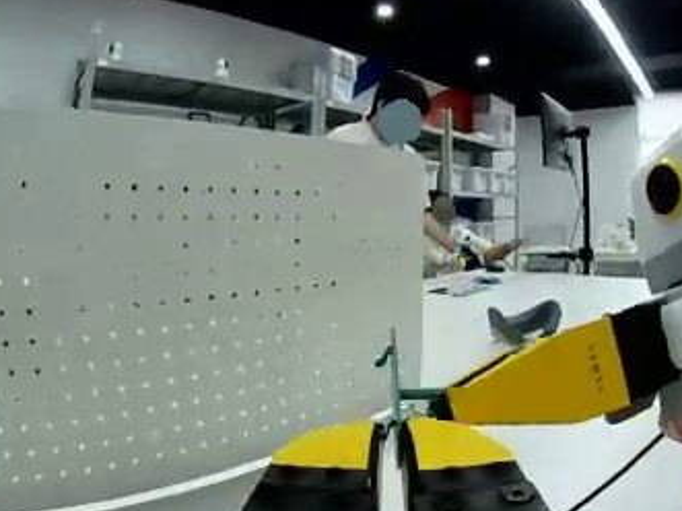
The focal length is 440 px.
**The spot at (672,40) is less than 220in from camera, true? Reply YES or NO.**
YES.

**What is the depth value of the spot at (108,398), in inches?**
Approximately 13.6in.

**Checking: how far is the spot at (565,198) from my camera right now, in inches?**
I'd say 187.1in.

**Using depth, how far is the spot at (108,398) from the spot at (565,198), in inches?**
Straight line: 210.6in.

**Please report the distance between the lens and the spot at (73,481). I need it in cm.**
Maybe 31.5cm.

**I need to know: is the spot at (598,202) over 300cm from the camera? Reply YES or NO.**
YES.

